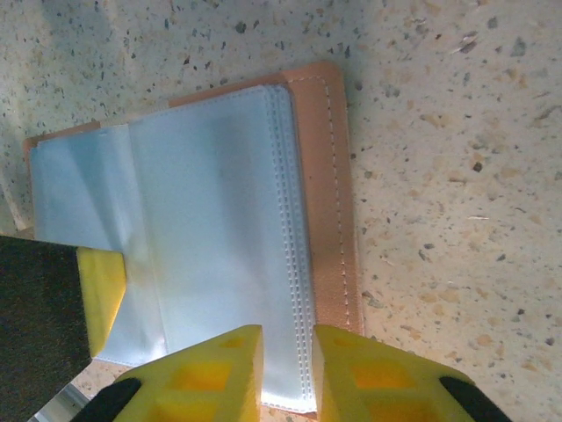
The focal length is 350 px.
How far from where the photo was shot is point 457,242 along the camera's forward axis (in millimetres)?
84

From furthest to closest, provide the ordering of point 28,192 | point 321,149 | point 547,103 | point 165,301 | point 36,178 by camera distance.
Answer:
1. point 28,192
2. point 36,178
3. point 165,301
4. point 321,149
5. point 547,103

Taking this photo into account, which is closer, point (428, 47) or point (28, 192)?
point (428, 47)

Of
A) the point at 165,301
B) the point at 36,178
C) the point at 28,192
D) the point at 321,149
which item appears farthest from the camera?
the point at 28,192

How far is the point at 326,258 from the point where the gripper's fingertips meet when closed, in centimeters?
2.5

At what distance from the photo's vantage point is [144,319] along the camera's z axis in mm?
137

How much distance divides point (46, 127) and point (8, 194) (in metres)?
0.056

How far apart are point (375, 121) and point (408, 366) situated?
5.8 centimetres

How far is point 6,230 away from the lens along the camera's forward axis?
193 mm

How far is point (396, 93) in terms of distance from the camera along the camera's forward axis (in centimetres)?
8.5

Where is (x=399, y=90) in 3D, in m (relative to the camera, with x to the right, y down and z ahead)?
(0.029, -0.031, 0.085)

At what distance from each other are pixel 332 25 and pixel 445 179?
0.049m

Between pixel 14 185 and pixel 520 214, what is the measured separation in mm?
223

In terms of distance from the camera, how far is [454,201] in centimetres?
8.3

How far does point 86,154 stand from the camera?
0.447ft

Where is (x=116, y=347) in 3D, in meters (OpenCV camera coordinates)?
(-0.072, 0.058, 0.149)

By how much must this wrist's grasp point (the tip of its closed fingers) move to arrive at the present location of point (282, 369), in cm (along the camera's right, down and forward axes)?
(-0.1, 1.4, 1.5)

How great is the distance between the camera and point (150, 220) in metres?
0.125

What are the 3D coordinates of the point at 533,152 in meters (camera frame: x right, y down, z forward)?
(0.055, -0.014, 0.074)

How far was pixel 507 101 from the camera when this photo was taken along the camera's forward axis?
0.245 ft

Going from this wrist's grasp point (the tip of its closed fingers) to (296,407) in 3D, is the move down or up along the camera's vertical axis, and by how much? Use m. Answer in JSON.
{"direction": "down", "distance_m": 0.027}

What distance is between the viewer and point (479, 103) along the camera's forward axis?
0.254 ft

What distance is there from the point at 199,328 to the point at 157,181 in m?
0.054

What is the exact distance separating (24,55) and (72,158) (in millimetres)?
63

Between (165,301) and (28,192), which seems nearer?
(165,301)

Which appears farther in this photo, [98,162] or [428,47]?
[98,162]

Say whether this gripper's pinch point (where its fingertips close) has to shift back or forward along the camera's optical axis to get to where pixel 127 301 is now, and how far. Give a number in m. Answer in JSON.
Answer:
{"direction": "forward", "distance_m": 0.047}
